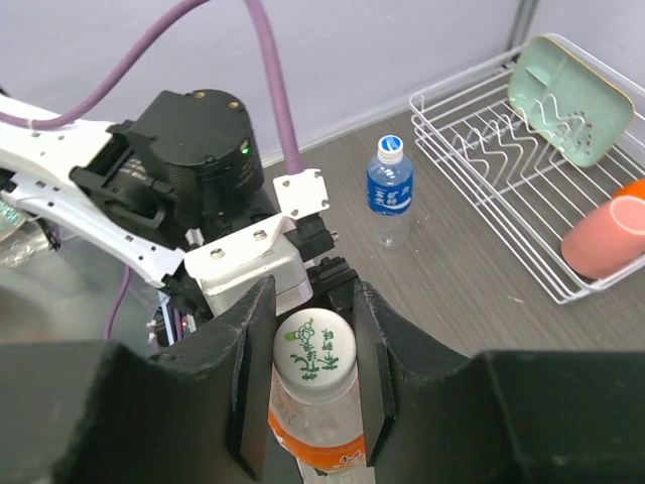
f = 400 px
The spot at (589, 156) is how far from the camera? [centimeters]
roughly 63.3 cm

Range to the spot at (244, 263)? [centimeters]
roughly 15.9 cm

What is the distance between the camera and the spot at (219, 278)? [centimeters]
roughly 15.6 cm

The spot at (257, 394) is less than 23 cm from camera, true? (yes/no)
yes

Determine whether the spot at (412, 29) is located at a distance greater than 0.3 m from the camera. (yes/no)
yes

